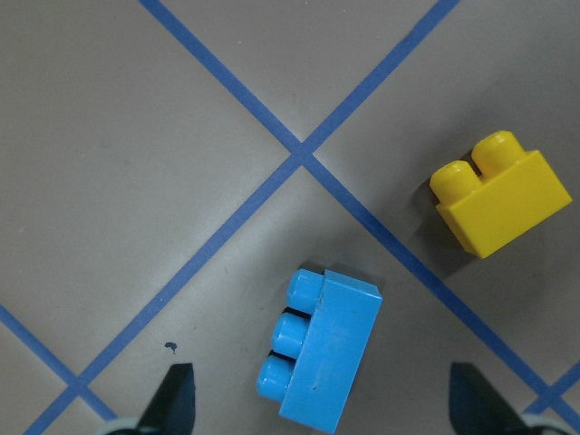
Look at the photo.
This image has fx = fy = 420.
(1) Viewing this photo the right way up, on which side of the yellow block at [490, 208] does the blue block at [323, 346] appear: right or left?
Solution: left
(2) If this image were projected onto a thin translucent screen, which side of the blue block at [323, 346] would the yellow block at [490, 208] seem to be on, right or left, to someone standing beside the projector?
Solution: right
